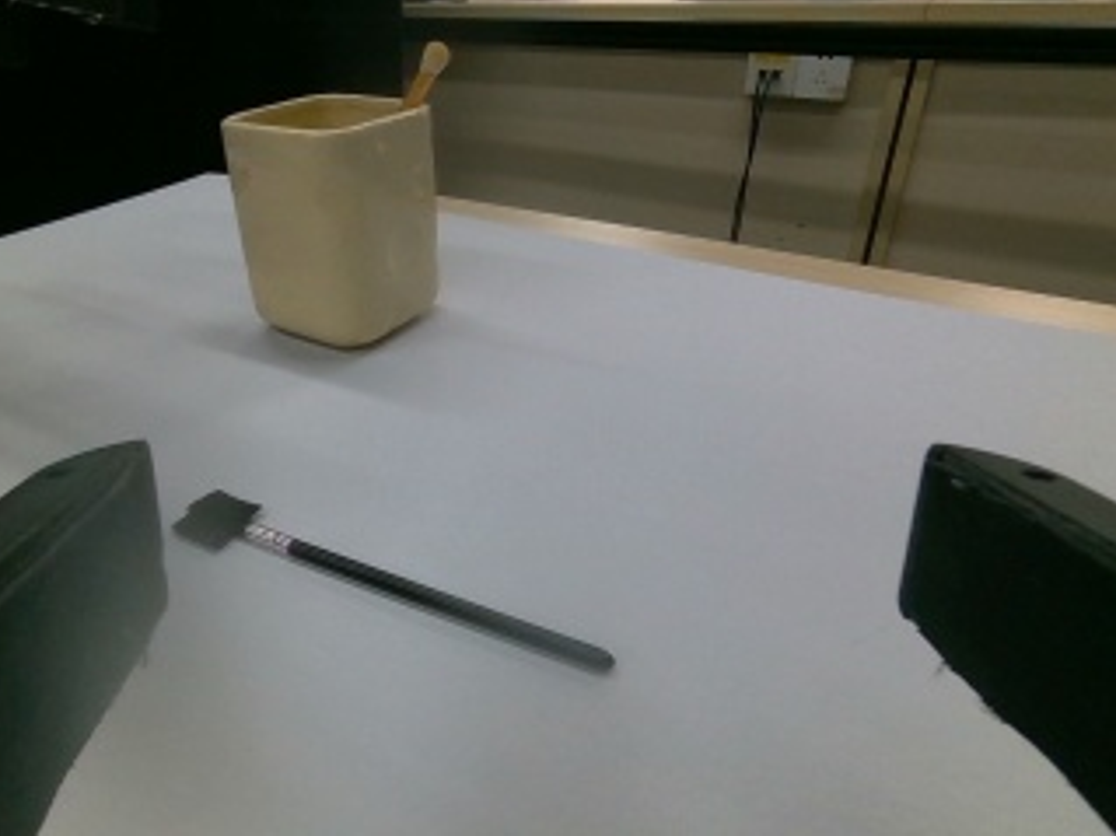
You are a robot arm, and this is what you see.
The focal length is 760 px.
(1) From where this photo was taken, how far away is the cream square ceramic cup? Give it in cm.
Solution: ~33.3 cm.
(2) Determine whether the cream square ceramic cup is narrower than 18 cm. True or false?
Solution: True.
